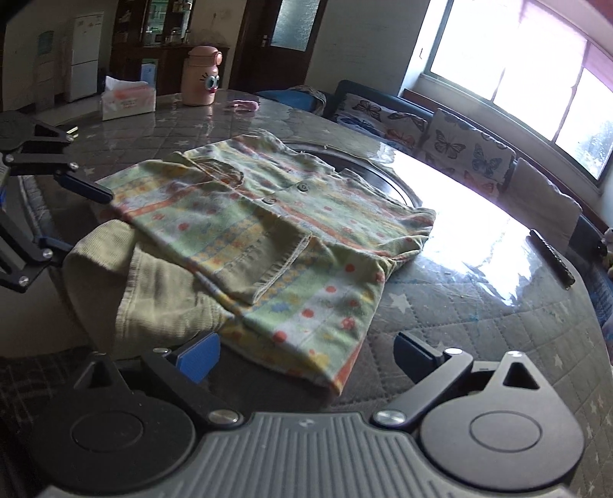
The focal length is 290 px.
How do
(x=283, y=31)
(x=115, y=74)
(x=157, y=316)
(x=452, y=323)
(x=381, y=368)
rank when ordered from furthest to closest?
1. (x=115, y=74)
2. (x=283, y=31)
3. (x=452, y=323)
4. (x=381, y=368)
5. (x=157, y=316)

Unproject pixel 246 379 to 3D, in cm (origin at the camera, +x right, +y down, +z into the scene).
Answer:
(-3.7, 7.1, 16.3)

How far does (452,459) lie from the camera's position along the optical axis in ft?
0.13

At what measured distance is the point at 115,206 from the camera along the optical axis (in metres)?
0.21

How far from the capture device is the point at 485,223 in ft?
1.51

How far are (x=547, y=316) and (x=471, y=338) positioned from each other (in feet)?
0.68

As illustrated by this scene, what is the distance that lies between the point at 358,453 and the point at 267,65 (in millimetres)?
3079

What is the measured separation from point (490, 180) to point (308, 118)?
1.42m

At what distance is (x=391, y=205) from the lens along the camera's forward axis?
0.39m

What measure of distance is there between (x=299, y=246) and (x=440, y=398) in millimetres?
190

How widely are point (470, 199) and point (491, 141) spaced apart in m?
1.33

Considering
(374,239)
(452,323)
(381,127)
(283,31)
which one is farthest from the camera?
(283,31)

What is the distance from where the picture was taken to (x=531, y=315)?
0.953ft

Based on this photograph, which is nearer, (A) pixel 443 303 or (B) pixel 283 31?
(A) pixel 443 303

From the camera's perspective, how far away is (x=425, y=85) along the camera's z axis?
2.03 metres

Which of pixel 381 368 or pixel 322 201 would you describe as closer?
pixel 381 368

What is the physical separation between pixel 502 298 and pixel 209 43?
10.754 feet

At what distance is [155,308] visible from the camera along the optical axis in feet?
0.51

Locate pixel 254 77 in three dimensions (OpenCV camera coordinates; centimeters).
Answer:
(-53.3, -194.6, 244.0)

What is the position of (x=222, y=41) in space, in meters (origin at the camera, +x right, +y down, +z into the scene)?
(-0.852, -2.269, 2.120)

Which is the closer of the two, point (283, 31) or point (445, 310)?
point (445, 310)

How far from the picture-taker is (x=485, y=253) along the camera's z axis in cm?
37.0

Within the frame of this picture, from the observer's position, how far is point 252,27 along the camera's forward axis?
2.03 metres
